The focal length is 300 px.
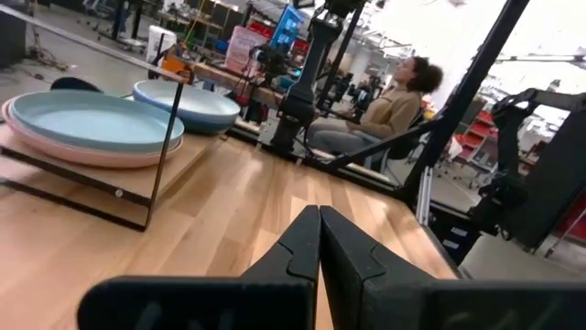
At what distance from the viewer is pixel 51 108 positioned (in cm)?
37.5

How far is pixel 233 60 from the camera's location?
204.4 cm

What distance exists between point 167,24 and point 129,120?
5.529m

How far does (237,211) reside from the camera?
46.0 cm

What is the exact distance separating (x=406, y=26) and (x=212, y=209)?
16.479 ft

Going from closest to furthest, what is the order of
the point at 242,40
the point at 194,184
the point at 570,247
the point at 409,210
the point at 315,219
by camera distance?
the point at 315,219, the point at 194,184, the point at 409,210, the point at 242,40, the point at 570,247

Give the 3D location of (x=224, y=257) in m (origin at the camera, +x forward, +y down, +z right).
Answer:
(0.358, 0.109, -0.085)

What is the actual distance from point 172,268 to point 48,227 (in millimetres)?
131

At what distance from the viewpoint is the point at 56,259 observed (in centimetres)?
27.1

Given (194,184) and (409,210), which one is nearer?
(194,184)

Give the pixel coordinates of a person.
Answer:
(394,96)

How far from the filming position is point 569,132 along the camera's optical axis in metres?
3.053

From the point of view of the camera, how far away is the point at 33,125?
29.1cm

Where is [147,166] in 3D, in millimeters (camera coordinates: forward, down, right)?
(378, -1, -188)

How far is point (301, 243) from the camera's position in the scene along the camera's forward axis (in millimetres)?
73

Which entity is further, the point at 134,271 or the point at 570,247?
the point at 570,247

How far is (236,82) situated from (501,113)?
1.338 metres

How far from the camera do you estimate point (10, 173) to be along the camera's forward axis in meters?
0.344
